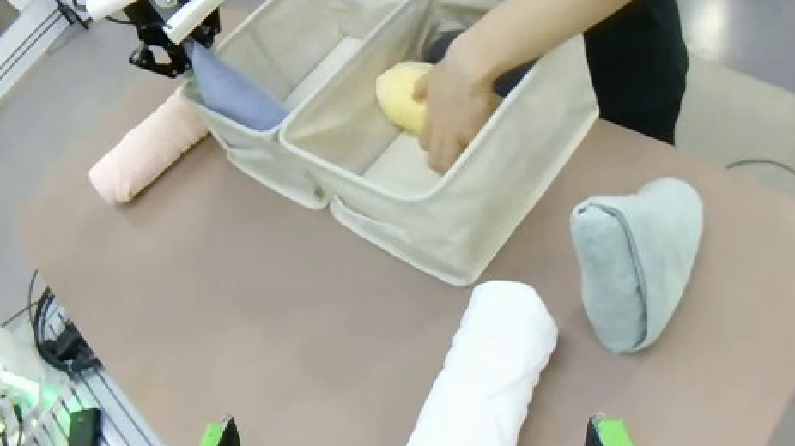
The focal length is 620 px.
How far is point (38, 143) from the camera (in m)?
2.961
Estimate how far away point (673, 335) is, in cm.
53.1
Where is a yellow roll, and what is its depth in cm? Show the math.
Position in the image: (397, 81)
Edges: (398, 124), (405, 62)
Size in the image = √((405 − 398)² + (124 − 62)²) = 62 px
True size ≈ 7.4 cm
Depth = focal length × true size / size in the image = 620 × 7.4 / 62 = 74.0 cm
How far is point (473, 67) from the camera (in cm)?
54.4
